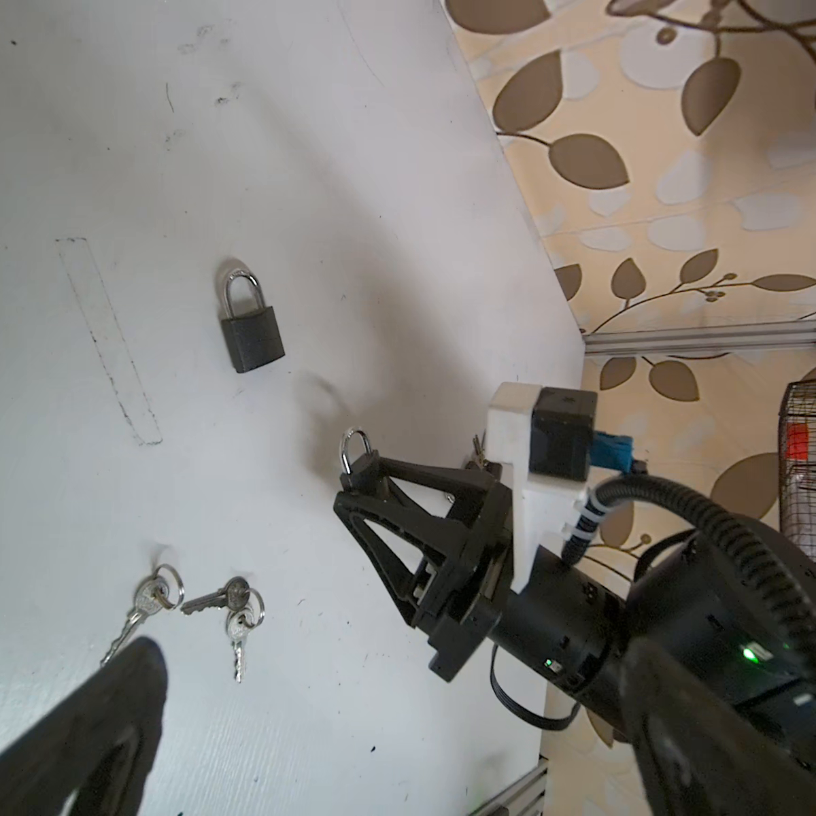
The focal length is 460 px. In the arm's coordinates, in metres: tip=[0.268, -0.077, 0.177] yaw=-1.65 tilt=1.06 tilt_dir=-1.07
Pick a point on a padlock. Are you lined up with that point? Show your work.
Padlock: at (249, 330)
Where the gripper would land if lowered straight down: (52, 549)
Gap right in the image ≈ 0.084 m
Gap up in the image ≈ 0.096 m
Image right, in the arm's axes = (cos(yaw), sin(yaw)) = (cos(-1.65), sin(-1.65)) = (-0.079, -0.997)
Image up, in the arm's axes = (-sin(yaw), cos(yaw)) = (0.997, -0.079)
Move = gap right × image right + gap up × image up = 0.084 × (-0.079, -0.997) + 0.096 × (0.997, -0.079) = (0.089, -0.091) m
Goal = tip + move = (0.268, -0.077) + (0.089, -0.091) = (0.357, -0.168) m
Distance to move = √(0.089² + (-0.091)²) = 0.127 m
Lined up (within 0.02 m)? 0.127 ≥ 0.02, so no
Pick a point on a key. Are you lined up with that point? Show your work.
Key: at (231, 596)
Where the gripper would land if lowered straight down: (52, 549)
Gap right in the image ≈ 0.085 m
Gap up in the image ≈ -0.042 m
Image right, in the arm's axes = (cos(yaw), sin(yaw)) = (cos(-1.65), sin(-1.65)) = (-0.079, -0.997)
Image up, in the arm's axes = (-sin(yaw), cos(yaw)) = (0.997, -0.079)
Move = gap right × image right + gap up × image up = 0.085 × (-0.079, -0.997) + (-0.042) × (0.997, -0.079) = (-0.049, -0.081) m
Goal = tip + move = (0.268, -0.077) + (-0.049, -0.081) = (0.219, -0.158) m
Distance to move = √((-0.049)² + (-0.081)²) = 0.095 m
Lined up (within 0.02 m)? 0.095 ≥ 0.02, so no
